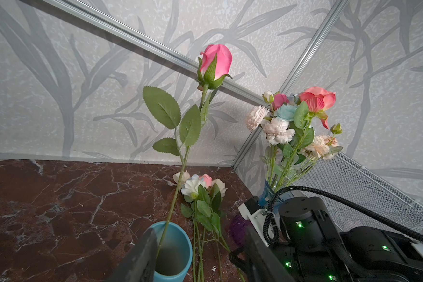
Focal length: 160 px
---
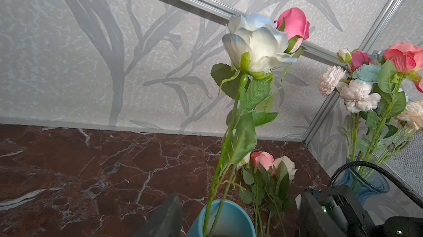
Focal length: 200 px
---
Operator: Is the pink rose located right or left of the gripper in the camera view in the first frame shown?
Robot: Right
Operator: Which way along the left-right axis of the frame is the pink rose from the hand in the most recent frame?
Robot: Right
